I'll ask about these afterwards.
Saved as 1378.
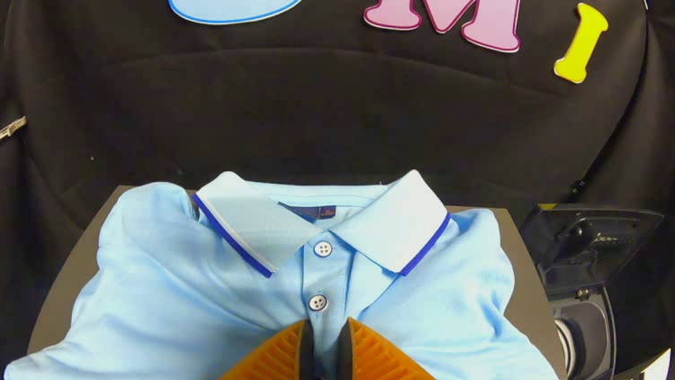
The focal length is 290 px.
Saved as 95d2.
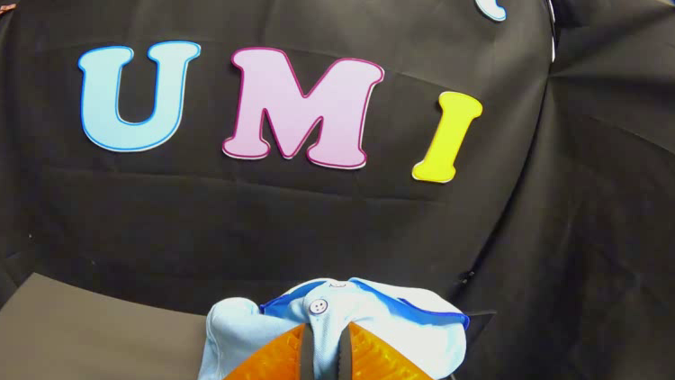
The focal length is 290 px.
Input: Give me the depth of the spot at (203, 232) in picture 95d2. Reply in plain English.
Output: It's 74.3 cm away.
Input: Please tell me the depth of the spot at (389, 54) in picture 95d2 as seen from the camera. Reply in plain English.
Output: It's about 65.7 cm away.
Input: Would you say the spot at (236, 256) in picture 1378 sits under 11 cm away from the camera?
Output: No
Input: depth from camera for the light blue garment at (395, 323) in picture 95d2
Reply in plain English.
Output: That's 14.0 cm.
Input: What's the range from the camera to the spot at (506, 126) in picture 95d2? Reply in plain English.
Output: The depth is 81.6 cm.
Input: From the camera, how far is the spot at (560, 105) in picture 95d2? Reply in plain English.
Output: It's 75.0 cm away.
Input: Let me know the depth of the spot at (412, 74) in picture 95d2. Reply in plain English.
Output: Close to 69.0 cm.
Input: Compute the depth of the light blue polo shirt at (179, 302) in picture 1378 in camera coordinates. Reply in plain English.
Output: It's about 14.7 cm away.
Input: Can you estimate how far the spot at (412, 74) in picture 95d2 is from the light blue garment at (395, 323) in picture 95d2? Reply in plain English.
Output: It's about 71.3 cm.
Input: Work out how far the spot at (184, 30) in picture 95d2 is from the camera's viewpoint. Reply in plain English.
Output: I'd estimate 51.1 cm.
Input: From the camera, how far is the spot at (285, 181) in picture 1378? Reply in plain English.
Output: About 78.0 cm.
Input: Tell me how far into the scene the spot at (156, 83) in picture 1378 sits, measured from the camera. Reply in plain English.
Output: I'd estimate 51.2 cm.
